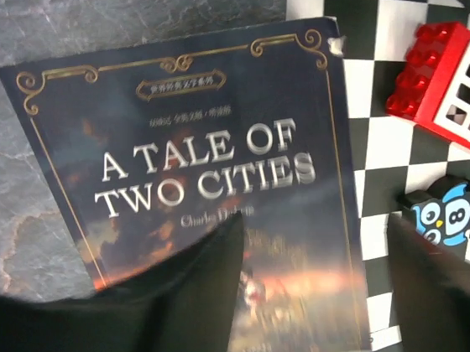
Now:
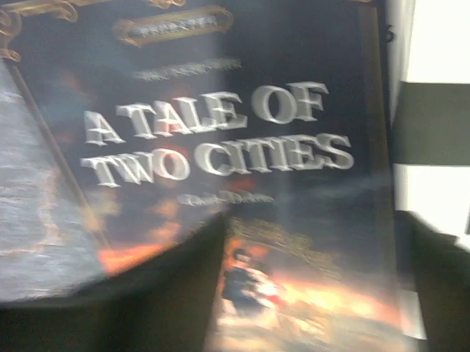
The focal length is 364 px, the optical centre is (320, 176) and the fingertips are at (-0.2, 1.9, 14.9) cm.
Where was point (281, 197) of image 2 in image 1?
[261, 208]
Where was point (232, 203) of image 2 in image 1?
[220, 219]
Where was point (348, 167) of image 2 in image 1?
[311, 181]
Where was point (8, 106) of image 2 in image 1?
[12, 153]
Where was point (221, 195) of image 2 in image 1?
[210, 213]
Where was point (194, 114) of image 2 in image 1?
[191, 150]
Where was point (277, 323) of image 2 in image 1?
[256, 319]
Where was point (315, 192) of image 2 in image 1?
[288, 199]
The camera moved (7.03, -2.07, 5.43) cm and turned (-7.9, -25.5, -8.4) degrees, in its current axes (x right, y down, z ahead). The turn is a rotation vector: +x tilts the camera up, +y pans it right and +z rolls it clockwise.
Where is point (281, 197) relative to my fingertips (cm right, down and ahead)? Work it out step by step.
Match in image 1: (261, 208)
Lens distortion: small
Without the rotation = (261, 208) rotated by (7.9, 25.5, 8.4) degrees = (426, 160)
Shift in x = 426 − 281 = 145 px
Pixels from centre = 426 − 320 = 106 px
Depth = (focal length × move right − pixels from centre × move ahead) ÷ shift = (364 × 7.03 − 106 × 5.43) ÷ 145 = (2558.92 − 575.58) ÷ 145 = 1983.34 ÷ 145 = 13.7 cm
Right of the camera = (x − centre x) × depth ÷ focal length = (281 − 320) × 13.7 ÷ 364 = -1.5 cm
Down from the camera = (y − centre y) × depth ÷ focal length = (197 − 176) × 13.7 ÷ 364 = 0.8 cm
From the fingertips = (right, down, depth) − fingertips = (-1.5, 0.8, 13.7) − (-0.2, 1.9, 14.9) = (-1.3, -1.1, -1.2) cm
If I closed now, would that point be between the fingertips? maybe
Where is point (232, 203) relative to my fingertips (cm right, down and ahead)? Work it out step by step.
Match in image 1: (220, 219)
Lens distortion: small
Without the rotation = (220, 219) rotated by (7.9, 25.5, 8.4) degrees = (383, 165)
Shift in x = 383 − 232 = 151 px
Pixels from centre = 383 − 320 = 63 px
Depth = (focal length × move right − pixels from centre × move ahead) ÷ shift = (364 × 7.03 − 63 × 5.43) ÷ 151 = (2558.92 − 342.09) ÷ 151 = 2216.83 ÷ 151 = 14.7 cm
Right of the camera = (x − centre x) × depth ÷ focal length = (232 − 320) × 14.7 ÷ 364 = -3.6 cm
Down from the camera = (y − centre y) × depth ÷ focal length = (203 − 176) × 14.7 ÷ 364 = 1.1 cm
From the fingertips = (right, down, depth) − fingertips = (-3.6, 1.1, 14.7) − (-0.2, 1.9, 14.9) = (-3.4, -0.8, -0.2) cm
If I closed now, would that point be between the fingertips? maybe
